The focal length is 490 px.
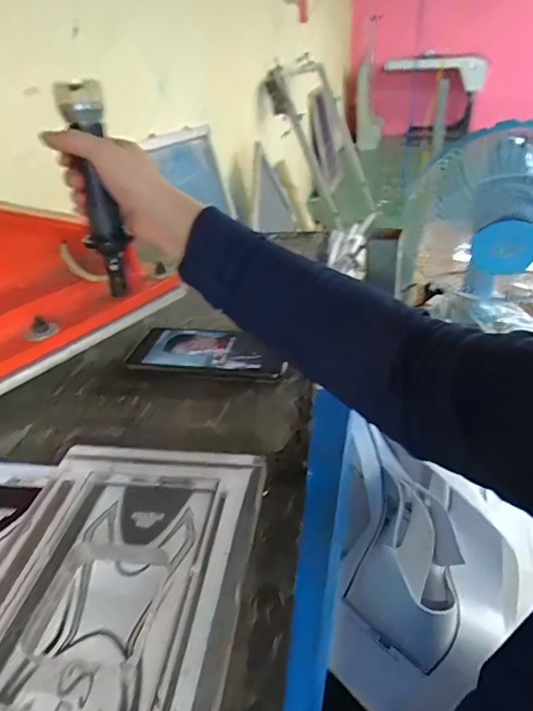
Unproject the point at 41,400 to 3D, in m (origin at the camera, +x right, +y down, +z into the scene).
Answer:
(-0.213, 0.043, 0.465)

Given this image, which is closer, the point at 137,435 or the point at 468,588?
the point at 137,435

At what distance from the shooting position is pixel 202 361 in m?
0.49

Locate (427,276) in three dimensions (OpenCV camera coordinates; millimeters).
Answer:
(477, -235, 1459)

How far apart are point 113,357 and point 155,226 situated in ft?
0.57

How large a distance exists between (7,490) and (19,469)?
19mm

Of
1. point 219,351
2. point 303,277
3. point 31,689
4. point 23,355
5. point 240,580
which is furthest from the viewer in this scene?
point 219,351

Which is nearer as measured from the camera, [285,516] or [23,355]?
[285,516]

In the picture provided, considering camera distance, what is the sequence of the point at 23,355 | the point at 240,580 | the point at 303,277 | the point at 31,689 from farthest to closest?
the point at 23,355 → the point at 303,277 → the point at 240,580 → the point at 31,689

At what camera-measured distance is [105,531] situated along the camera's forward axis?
326mm

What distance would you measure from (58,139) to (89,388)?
22.6cm

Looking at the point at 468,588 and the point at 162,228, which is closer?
the point at 162,228

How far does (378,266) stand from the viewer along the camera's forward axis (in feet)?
1.42

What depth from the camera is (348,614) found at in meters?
0.50

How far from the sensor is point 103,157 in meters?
0.41

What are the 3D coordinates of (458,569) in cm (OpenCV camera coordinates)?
(18.6, 20.8, 47.8)

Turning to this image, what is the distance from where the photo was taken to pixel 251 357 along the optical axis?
19.27 inches

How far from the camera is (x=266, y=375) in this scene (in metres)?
0.47

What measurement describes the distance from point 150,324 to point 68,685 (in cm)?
39.7

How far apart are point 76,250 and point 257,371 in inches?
9.56

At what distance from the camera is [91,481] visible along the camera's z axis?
1.166 ft

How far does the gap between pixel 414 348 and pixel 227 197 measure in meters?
2.01

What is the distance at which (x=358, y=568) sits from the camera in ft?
1.67
